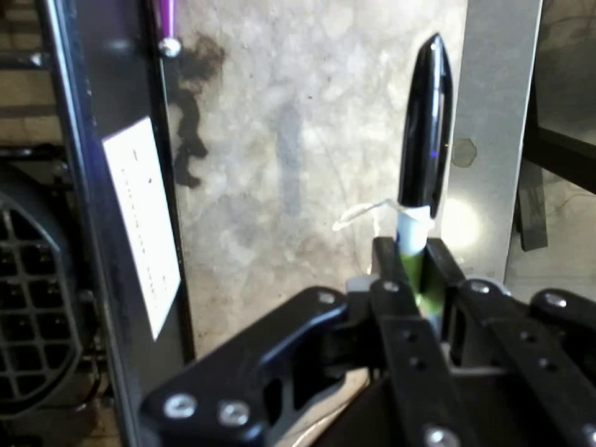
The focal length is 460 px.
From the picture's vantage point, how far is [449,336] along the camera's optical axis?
13.3cm

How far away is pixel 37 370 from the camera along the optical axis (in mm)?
189

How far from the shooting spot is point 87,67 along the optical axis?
0.555 feet

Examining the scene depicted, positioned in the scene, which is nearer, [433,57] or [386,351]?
[386,351]

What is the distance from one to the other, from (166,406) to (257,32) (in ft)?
0.70

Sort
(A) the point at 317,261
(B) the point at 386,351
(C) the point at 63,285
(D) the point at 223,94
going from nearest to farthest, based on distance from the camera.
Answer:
1. (B) the point at 386,351
2. (C) the point at 63,285
3. (D) the point at 223,94
4. (A) the point at 317,261

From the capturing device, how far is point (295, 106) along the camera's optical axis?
26.3cm

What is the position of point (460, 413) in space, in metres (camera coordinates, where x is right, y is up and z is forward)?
(0.026, -0.031, 0.072)

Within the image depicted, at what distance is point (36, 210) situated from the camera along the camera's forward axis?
0.17 metres

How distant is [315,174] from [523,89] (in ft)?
0.43

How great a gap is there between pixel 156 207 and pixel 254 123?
73mm

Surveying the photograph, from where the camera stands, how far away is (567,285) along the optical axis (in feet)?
4.32

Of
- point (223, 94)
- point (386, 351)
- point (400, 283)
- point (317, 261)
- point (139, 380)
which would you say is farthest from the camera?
point (317, 261)

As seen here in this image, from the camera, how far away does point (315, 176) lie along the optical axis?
27.8 cm

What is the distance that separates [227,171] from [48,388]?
142 millimetres

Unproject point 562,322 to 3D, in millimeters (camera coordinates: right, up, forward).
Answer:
(66, -25, 110)

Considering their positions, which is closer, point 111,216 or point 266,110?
point 111,216

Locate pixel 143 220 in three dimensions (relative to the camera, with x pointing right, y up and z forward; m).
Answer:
(-0.072, 0.001, 0.220)

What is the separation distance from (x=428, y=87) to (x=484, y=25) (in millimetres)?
136

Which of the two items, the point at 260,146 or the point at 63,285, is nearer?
the point at 63,285

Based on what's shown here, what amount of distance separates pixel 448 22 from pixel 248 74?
0.12m

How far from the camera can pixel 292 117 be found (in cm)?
26.6

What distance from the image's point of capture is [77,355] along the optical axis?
0.610ft
